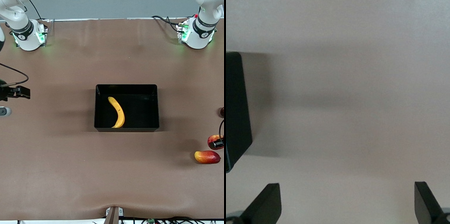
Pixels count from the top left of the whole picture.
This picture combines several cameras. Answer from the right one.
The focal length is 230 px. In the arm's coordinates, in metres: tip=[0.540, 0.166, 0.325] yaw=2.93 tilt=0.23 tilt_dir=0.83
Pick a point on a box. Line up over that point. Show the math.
Box: pixel (232, 108)
Going straight down, the gripper lands at: (374, 82)
Offset right in the image ≈ -0.282 m
Offset up in the image ≈ -0.040 m
Image right, in the arm's axes = (cos(yaw), sin(yaw)) = (cos(2.93), sin(2.93)) = (-0.978, 0.210)
Image up, in the arm's axes = (-sin(yaw), cos(yaw)) = (-0.210, -0.978)
Move = offset right * image right + offset up * image up = -0.282 * (-0.978, 0.210) + (-0.040) * (-0.210, -0.978) = (0.284, -0.020) m
Target = tip + move = (0.540, 0.166) + (0.284, -0.020) = (0.824, 0.146) m
Length of the move = sqrt(0.284^2 + (-0.020)^2) = 0.285 m
Lined up to begin with (within 0.02 m)? 0.285 >= 0.02, so no
